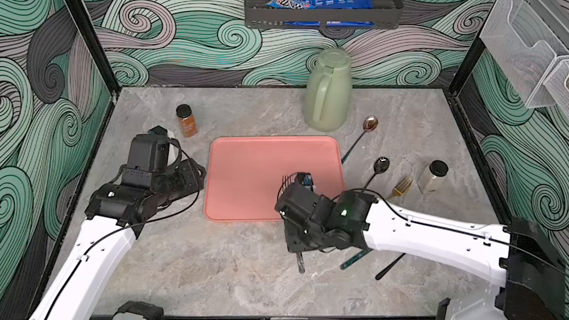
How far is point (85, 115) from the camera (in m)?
1.099
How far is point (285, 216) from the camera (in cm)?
62.1
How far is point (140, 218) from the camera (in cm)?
52.5
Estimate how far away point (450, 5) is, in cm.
104.5
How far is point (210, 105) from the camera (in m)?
1.196
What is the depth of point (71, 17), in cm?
102.5
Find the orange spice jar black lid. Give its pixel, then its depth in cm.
(184, 111), 104.0 cm
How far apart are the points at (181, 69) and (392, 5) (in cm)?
70.2
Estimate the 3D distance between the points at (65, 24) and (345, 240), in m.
0.930
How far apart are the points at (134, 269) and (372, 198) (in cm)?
61.1
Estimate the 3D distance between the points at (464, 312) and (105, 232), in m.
0.568
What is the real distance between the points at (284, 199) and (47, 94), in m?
0.692
